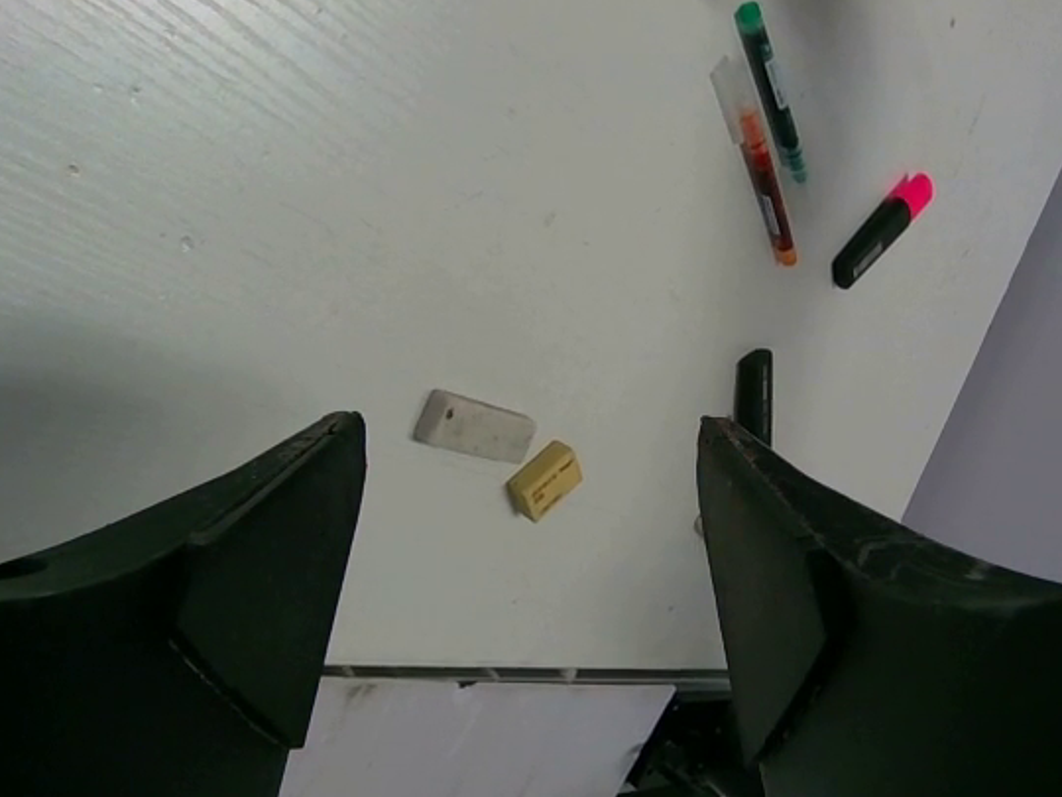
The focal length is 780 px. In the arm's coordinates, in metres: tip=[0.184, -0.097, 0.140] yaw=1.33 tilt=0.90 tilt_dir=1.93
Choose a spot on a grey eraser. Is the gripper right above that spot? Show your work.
Grey eraser: at (455, 424)
Spot straight below the gripper: (231, 274)
Error right in the image ~ 0.071 m
Error up in the image ~ -0.077 m
Image right, in the arm's axes = (cos(yaw), sin(yaw)) = (cos(1.33), sin(1.33)) = (0.238, 0.971)
Image up, in the arm's axes = (-sin(yaw), cos(yaw)) = (-0.971, 0.238)
Move = error right * image right + error up * image up = 0.071 * (0.238, 0.971) + (-0.077) * (-0.971, 0.238) = (0.092, 0.051) m
Goal = tip + move = (0.184, -0.097) + (0.092, 0.051) = (0.276, -0.046) m
Distance to move = sqrt(0.092**2 + 0.051**2) = 0.105 m
Lined up (within 0.02 m)? 0.105 >= 0.02, so no
